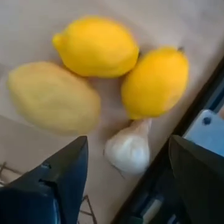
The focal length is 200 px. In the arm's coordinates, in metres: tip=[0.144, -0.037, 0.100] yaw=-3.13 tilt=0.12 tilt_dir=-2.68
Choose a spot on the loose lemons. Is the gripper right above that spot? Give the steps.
Loose lemons: at (95, 46)
Spot straight below the gripper: (108, 99)
Error right in the image ≈ -0.015 m
Error up in the image ≈ 0.051 m
Image right, in the arm's axes = (cos(yaw), sin(yaw)) = (cos(-3.13), sin(-3.13)) = (-1.000, -0.012)
Image up, in the arm's axes = (-sin(yaw), cos(yaw)) = (0.012, -1.000)
Move = error right × image right + error up × image up = -0.015 × (-1.000, -0.012) + 0.051 × (0.012, -1.000) = (0.016, -0.051) m
Goal = tip + move = (0.144, -0.037) + (0.016, -0.051) = (0.160, -0.088) m
Distance to move = √(0.016² + (-0.051)²) = 0.053 m
Lined up (within 0.02 m)? 0.053 ≥ 0.02, so no
